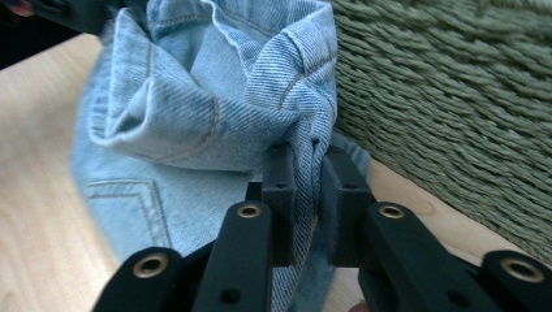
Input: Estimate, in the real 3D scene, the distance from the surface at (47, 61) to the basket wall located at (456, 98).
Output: 50.3 cm.
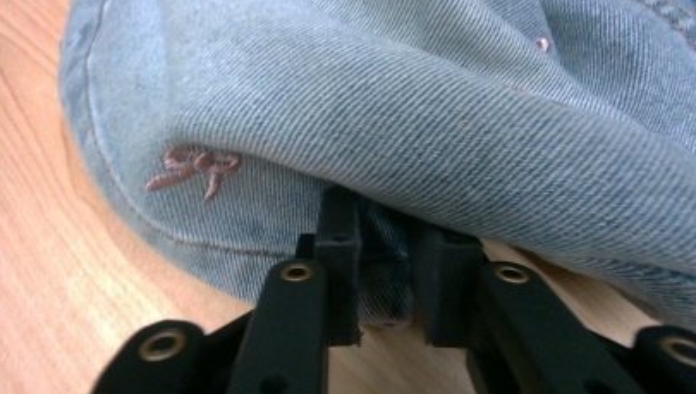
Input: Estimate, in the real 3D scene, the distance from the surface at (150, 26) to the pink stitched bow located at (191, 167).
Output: 4.5 cm.
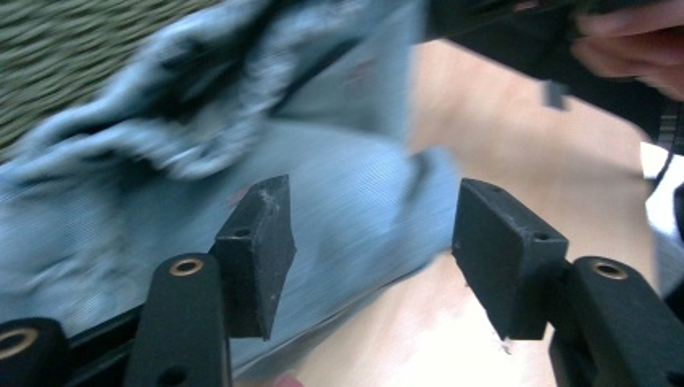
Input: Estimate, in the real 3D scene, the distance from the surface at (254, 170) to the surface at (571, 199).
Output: 24.4 cm.
